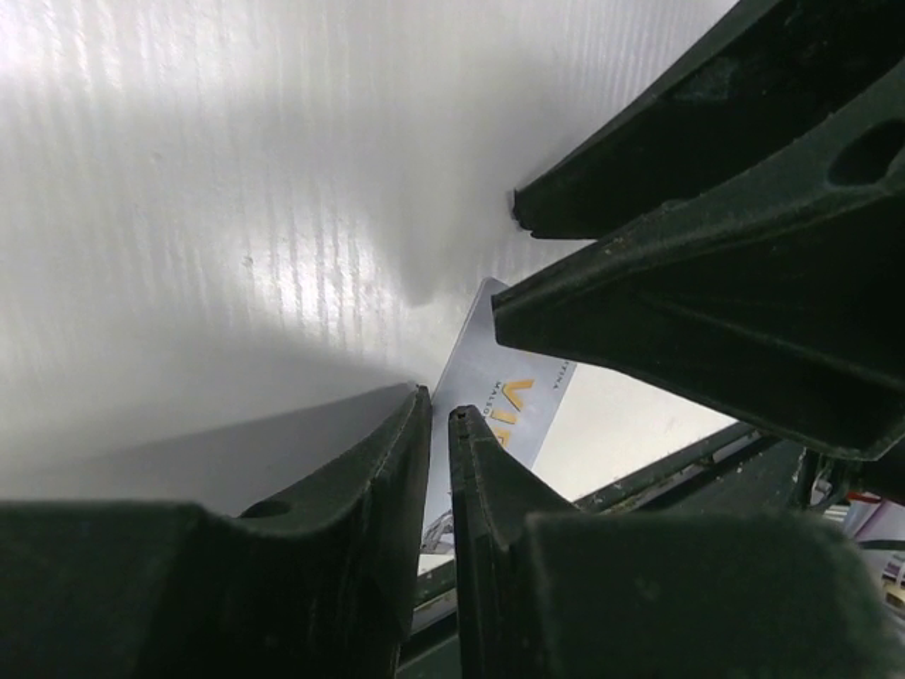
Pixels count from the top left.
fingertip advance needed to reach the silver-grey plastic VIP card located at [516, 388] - 21 millimeters
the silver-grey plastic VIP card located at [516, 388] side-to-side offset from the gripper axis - 25 millimeters right
